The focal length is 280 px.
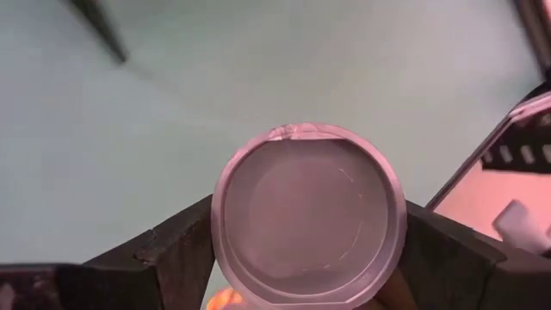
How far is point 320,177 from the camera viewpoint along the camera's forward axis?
0.323 ft

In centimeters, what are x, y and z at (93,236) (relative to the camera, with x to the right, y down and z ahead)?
(-18.5, 7.9, 27.7)

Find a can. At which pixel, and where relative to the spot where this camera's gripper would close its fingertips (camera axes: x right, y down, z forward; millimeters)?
(307, 214), offset (0, 1, -11)

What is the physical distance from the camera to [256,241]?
98 mm

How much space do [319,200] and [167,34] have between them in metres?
0.279

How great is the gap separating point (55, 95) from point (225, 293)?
268 mm

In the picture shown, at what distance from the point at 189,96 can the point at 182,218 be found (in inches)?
9.85

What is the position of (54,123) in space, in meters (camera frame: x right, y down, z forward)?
(-0.211, -0.032, 0.261)

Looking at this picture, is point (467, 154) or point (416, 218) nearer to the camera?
point (416, 218)

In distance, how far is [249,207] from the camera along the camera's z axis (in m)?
0.098

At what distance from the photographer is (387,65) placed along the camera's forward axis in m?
0.413

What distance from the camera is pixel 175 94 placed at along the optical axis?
11.84 inches

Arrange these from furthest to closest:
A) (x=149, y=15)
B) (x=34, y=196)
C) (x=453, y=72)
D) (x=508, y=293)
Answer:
(x=453, y=72), (x=149, y=15), (x=34, y=196), (x=508, y=293)

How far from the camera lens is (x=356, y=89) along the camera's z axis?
394 millimetres

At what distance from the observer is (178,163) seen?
1.003 ft

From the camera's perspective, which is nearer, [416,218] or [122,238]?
[416,218]

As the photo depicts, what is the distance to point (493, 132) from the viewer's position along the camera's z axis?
1.672 ft

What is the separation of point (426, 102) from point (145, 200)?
1.407 ft
